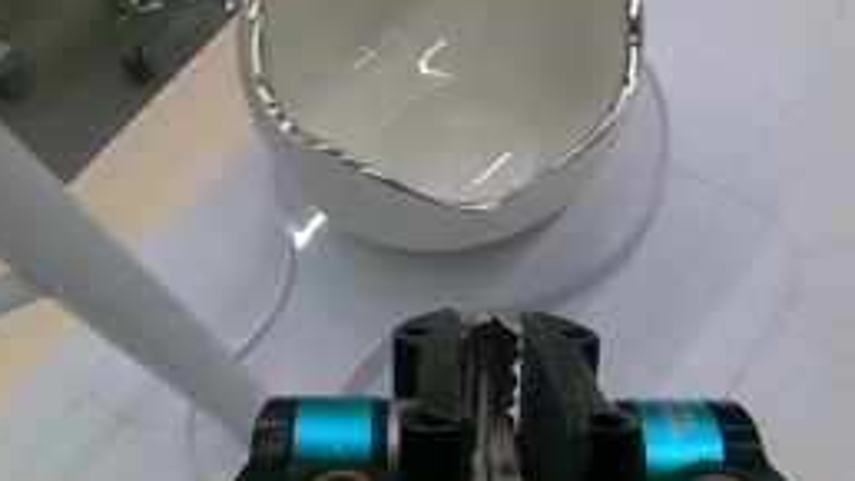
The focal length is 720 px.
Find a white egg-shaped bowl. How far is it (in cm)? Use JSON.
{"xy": [442, 51], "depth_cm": 29.2}
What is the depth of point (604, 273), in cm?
28.0
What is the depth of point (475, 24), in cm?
28.2
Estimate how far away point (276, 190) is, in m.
0.32
